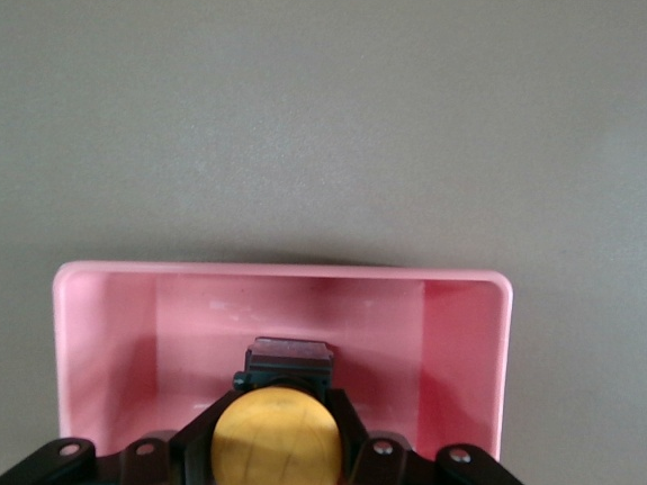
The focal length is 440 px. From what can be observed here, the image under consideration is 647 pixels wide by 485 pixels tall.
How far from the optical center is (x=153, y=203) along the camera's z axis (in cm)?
20.1

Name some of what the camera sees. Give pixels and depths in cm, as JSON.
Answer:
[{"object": "pink bin", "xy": [280, 288], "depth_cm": 20.5}, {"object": "yellow button", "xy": [276, 454], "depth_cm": 12.3}]

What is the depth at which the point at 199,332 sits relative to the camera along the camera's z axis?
0.20m

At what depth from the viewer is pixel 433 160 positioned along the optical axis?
0.21 meters

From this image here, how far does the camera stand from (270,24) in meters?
0.20

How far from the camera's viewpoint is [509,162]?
208 millimetres

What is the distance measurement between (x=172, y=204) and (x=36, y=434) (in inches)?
5.14

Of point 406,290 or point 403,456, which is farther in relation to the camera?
point 406,290

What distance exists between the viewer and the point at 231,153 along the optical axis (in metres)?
0.20

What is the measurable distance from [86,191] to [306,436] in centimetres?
15.2

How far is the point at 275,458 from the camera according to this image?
4.82 inches

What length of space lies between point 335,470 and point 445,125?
0.16 m

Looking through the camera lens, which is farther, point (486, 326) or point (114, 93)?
point (114, 93)

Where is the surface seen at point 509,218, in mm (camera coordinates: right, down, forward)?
(89, -11, 210)

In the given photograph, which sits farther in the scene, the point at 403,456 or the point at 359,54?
the point at 359,54

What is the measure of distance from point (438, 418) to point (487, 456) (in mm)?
85

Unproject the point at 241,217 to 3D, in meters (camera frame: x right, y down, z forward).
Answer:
(-0.038, -0.011, 0.203)

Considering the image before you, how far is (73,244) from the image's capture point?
20.0 centimetres
